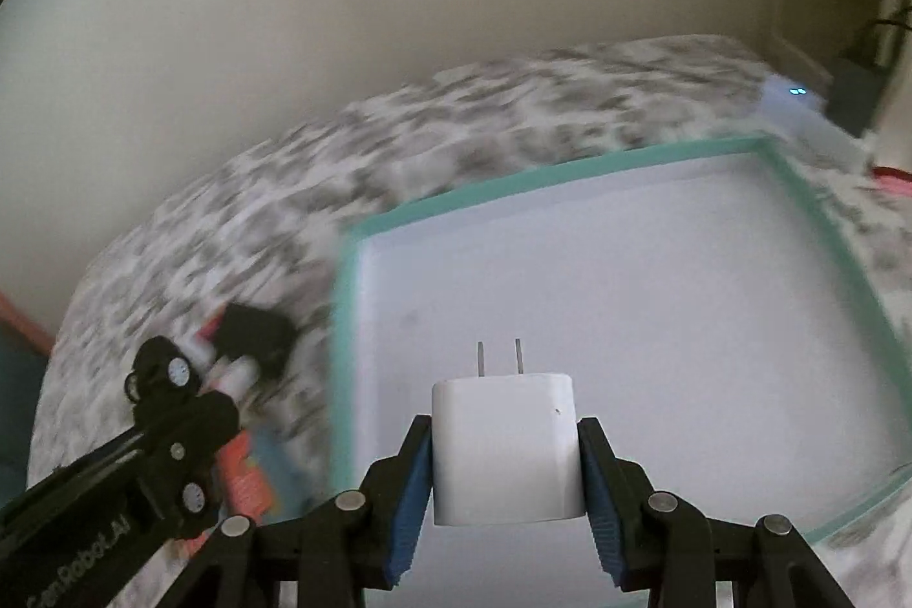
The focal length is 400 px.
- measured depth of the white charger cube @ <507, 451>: 0.097 m
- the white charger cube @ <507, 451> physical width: 0.038 m
